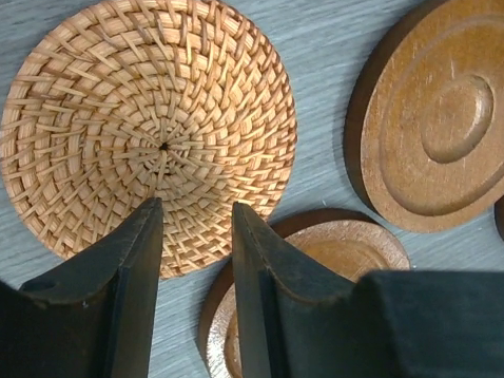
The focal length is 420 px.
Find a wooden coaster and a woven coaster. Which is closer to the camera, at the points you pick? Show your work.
Wooden coaster: pixel (440, 136), depth ≈ 18.4 cm
Woven coaster: pixel (154, 94), depth ≈ 13.9 cm
Depths: 13.9 < 18.4
Answer: woven coaster
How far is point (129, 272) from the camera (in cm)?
8.0
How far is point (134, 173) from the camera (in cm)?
14.7
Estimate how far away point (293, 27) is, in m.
0.151
